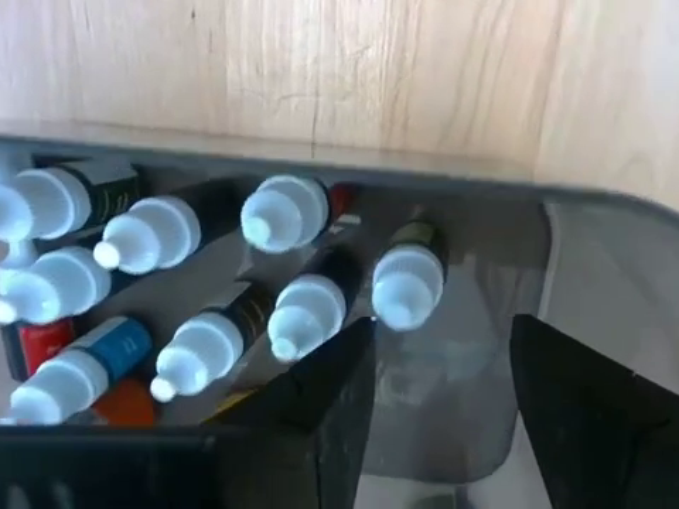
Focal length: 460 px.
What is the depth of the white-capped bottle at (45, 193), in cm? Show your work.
True span ≈ 1.7 cm
Endpoints: (41, 170), (54, 238)
Span in pixels = √((54 − 41)² + (238 − 170)²) = 69 px
Distance from the camera = focal length × true span ÷ span in pixels = 460 × 1.7 ÷ 69 = 11.3 cm
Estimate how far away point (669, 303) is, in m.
0.148
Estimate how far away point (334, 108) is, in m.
0.138
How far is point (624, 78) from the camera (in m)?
0.128
